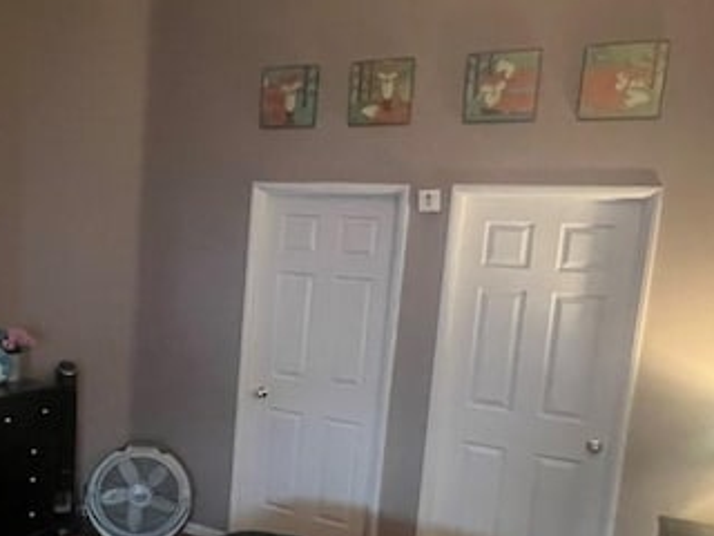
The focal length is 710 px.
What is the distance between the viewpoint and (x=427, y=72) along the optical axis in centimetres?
334

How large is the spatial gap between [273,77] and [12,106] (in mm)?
1354

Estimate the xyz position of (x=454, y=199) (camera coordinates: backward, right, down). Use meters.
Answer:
(-3.27, 0.39, -0.28)

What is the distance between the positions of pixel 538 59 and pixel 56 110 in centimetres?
233

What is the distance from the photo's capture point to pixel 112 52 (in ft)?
12.1

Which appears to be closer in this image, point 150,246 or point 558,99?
point 558,99

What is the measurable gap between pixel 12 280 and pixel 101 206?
0.62 metres

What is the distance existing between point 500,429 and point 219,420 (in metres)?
1.40

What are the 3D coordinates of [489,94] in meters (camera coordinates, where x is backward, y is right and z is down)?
(-3.24, 0.52, -0.71)

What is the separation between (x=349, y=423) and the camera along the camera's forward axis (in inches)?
137

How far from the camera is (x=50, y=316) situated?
3.63 meters

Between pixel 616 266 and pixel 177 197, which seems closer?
pixel 616 266

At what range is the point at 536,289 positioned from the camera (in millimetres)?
3211

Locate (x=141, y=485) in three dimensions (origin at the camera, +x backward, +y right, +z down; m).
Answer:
(-3.41, -1.09, 1.11)

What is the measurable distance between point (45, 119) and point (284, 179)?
1323 millimetres

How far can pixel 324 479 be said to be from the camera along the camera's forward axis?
3.52 meters

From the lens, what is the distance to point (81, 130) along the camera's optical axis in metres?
3.67

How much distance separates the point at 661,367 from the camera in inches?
119

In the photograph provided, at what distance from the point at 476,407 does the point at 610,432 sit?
0.53m

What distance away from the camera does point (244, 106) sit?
3.60 metres
